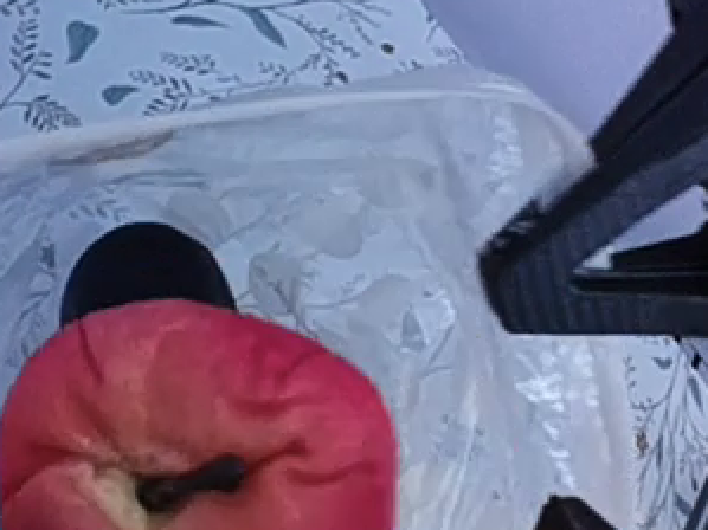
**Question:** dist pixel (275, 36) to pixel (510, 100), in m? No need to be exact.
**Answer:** 0.39 m

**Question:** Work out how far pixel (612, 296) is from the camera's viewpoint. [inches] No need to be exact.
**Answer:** 6 in

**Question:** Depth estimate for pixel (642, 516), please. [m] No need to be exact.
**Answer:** 0.53 m

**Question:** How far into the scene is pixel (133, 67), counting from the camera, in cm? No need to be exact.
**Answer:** 43 cm

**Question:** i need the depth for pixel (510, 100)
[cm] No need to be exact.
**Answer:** 14 cm

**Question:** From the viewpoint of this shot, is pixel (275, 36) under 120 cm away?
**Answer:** yes

